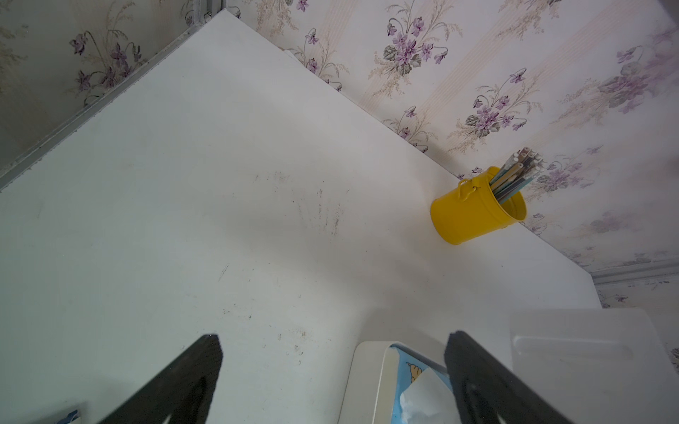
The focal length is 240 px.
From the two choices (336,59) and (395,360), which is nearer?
(395,360)

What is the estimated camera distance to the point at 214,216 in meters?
0.271

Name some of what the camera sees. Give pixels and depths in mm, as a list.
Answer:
- tissue pack (405, 368): 237 mm

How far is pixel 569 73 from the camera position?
0.399m

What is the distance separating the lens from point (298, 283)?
0.940ft

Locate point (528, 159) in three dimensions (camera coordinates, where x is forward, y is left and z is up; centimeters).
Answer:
(31.5, -25.6, 6.1)

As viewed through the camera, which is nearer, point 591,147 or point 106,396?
point 106,396

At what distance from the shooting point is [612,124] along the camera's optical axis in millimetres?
442

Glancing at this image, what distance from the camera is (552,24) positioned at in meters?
0.361

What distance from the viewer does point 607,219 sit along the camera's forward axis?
599 millimetres

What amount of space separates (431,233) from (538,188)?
14.20 inches

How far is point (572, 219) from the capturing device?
624 millimetres

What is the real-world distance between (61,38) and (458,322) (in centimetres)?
59.7

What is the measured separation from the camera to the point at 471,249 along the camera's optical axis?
1.559 ft

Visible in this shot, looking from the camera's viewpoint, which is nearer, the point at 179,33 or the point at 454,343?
the point at 454,343

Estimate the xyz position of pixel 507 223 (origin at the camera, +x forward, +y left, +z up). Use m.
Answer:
(0.370, -0.268, -0.021)

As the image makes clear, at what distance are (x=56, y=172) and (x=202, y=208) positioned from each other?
0.404 feet

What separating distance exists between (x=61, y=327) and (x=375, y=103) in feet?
1.725
